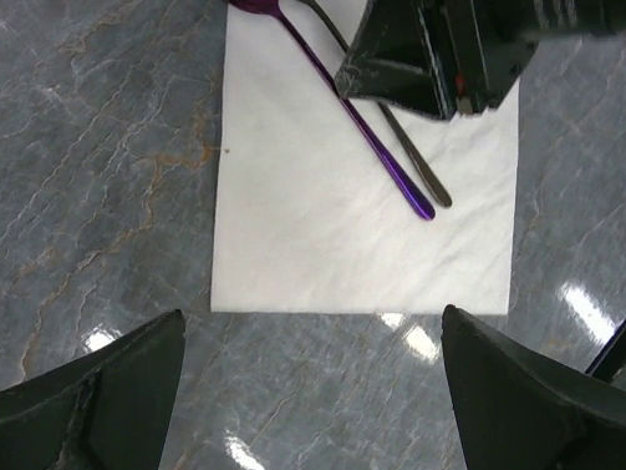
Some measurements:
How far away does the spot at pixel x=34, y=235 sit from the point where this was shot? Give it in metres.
I'd say 0.251 metres.
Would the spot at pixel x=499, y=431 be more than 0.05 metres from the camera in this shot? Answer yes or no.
Yes.
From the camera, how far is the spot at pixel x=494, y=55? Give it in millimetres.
Depth: 194 millimetres.
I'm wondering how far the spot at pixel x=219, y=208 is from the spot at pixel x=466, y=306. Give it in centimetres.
Estimated: 17.4 centimetres.
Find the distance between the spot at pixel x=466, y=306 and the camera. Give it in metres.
Somewhere near 0.324 metres.
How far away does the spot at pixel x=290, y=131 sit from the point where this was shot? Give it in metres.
I'd say 0.290 metres.
